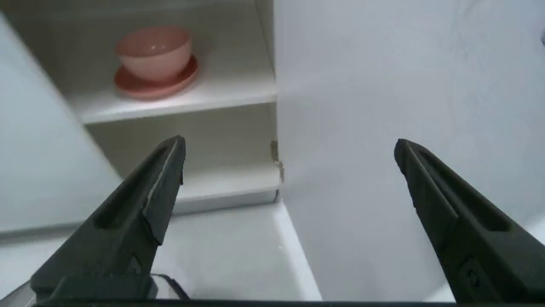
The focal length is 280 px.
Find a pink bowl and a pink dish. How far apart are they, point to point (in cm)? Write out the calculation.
Pink bowl: pixel (154, 48), depth ~ 59.7 cm
Pink dish: pixel (139, 89), depth ~ 53.3 cm
Gap across the image ~ 10.3 cm
Depth gap = 59.7 - 53.3 = 6.4 cm
Straight-line distance = sqrt(gap across the image**2 + depth gap**2) = sqrt(10.3**2 + 6.4**2) = 12.1 cm
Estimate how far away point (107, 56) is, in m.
0.643
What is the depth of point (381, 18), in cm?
20.8
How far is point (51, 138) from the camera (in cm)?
51.4
